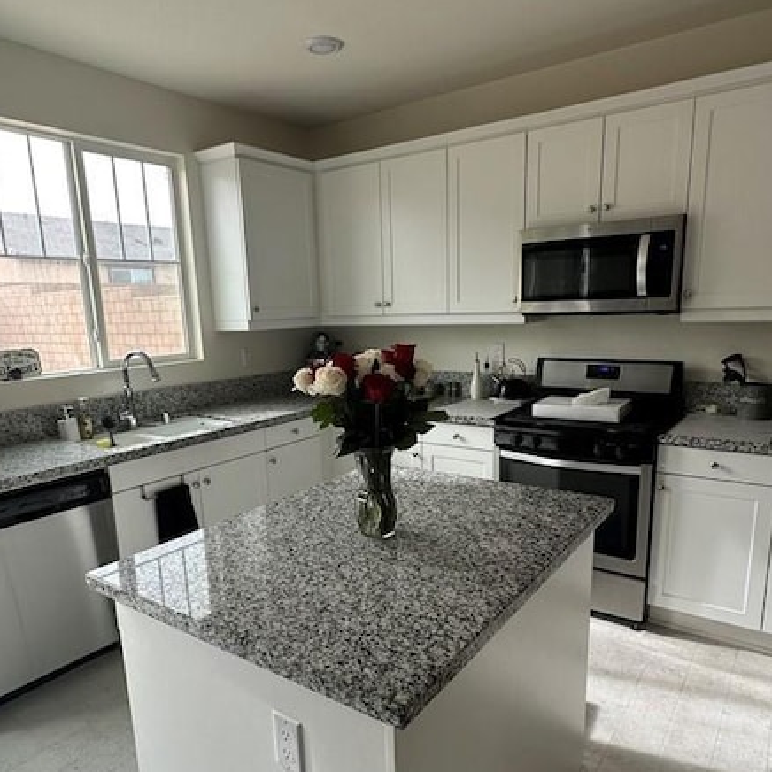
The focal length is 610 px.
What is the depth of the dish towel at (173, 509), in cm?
290.4
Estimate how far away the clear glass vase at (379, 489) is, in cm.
158.9
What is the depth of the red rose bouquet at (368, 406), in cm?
146.0
